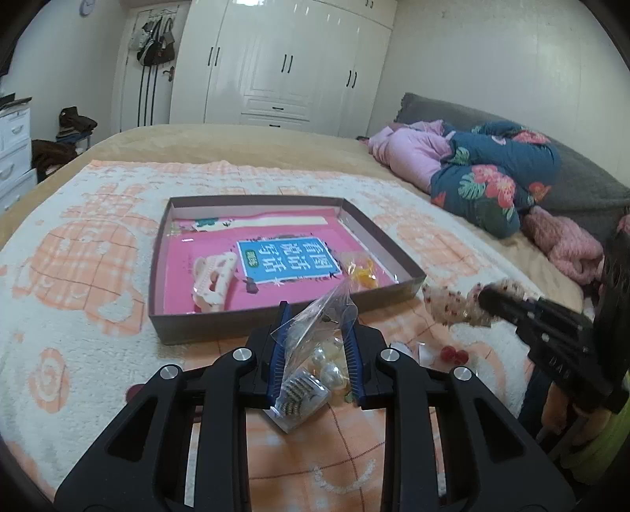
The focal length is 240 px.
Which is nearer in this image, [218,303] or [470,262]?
[218,303]

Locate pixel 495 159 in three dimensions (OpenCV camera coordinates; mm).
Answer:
(623, -316, 622)

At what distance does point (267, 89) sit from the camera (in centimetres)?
216.0

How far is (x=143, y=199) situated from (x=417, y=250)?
0.507m

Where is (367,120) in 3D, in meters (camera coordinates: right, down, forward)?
(0.678, -1.659, 2.719)

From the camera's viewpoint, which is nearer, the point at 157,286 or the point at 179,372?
the point at 179,372

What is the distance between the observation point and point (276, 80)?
212.5 centimetres

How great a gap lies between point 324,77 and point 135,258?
2.834 m

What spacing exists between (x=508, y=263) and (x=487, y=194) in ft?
0.793

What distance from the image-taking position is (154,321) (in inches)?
5.93

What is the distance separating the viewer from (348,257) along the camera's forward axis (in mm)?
318

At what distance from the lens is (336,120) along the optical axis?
2.611 m

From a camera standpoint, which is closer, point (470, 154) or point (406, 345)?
point (406, 345)

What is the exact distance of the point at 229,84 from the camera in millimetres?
1990

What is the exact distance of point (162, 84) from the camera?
1981 mm

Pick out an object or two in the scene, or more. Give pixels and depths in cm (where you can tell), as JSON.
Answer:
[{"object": "box", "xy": [393, 252], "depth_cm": 33.4}, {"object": "blanket", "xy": [79, 315]}, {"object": "white clip", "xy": [212, 275], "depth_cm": 21.7}]

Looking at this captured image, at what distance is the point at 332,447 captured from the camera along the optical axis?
0.128 m

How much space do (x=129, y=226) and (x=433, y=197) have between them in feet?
2.731
